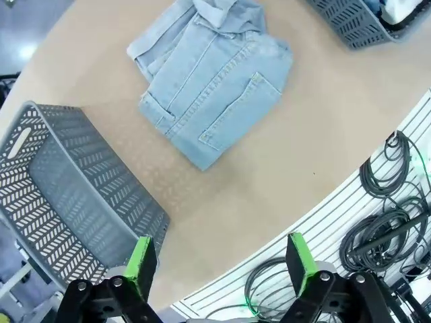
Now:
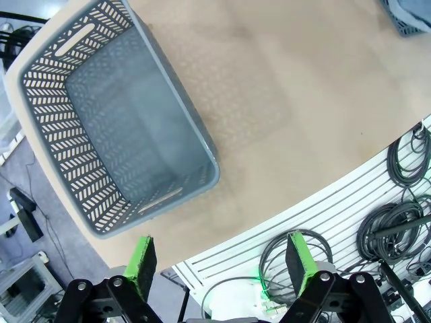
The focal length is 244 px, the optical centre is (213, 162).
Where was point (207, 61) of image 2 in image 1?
[140, 136]
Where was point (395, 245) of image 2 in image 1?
[383, 254]
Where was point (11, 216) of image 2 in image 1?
[23, 263]
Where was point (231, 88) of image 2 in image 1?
[169, 158]
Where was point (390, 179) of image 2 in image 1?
[366, 193]
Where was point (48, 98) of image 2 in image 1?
[16, 193]
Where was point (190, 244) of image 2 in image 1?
[169, 294]
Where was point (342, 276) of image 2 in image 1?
hidden
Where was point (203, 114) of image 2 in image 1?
[149, 187]
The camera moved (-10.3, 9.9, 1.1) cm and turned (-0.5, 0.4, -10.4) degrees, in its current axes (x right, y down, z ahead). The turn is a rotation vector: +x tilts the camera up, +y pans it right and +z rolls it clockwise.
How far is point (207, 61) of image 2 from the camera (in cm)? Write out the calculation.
Match in image 1: (140, 136)
Lens distortion: too large to triangulate
Estimated depth ≈ 38.0 cm
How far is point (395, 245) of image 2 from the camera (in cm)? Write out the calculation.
Match in image 1: (383, 254)
Lens distortion: too large to triangulate
Estimated depth ≈ 54.8 cm
